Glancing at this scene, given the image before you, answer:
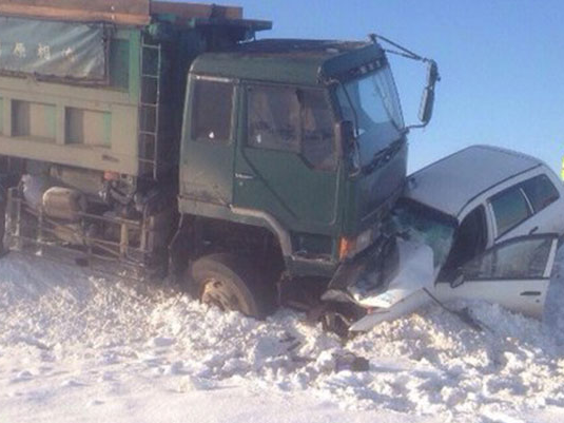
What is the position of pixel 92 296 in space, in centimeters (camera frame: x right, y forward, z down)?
(-203, 995, 92)

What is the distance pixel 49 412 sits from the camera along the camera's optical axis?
6286 millimetres

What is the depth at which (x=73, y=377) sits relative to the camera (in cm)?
727

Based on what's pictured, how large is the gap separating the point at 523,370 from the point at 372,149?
249 cm

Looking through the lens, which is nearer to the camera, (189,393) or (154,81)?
(189,393)

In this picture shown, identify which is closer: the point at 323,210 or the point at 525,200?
the point at 323,210

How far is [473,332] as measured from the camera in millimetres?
8767

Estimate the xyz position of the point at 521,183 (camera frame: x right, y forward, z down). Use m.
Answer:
(2.63, 10.21, -0.31)

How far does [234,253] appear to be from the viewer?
9462 mm

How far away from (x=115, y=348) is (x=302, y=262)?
1898mm

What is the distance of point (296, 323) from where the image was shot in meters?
9.11

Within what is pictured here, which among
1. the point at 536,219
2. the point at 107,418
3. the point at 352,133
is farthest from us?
the point at 536,219

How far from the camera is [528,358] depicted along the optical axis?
8.17 meters

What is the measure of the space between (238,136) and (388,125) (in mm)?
1637

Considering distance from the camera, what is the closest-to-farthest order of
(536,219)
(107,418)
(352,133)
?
(107,418) → (352,133) → (536,219)

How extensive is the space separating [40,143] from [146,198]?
1355mm

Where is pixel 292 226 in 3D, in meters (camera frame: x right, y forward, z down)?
(0.10, 8.73, 0.14)

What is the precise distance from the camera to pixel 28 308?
31.5 ft

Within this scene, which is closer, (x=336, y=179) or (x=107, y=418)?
(x=107, y=418)

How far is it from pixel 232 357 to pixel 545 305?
3991 mm

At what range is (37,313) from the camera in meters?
9.46

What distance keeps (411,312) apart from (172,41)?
359 cm

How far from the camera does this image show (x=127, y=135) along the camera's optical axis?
935 cm
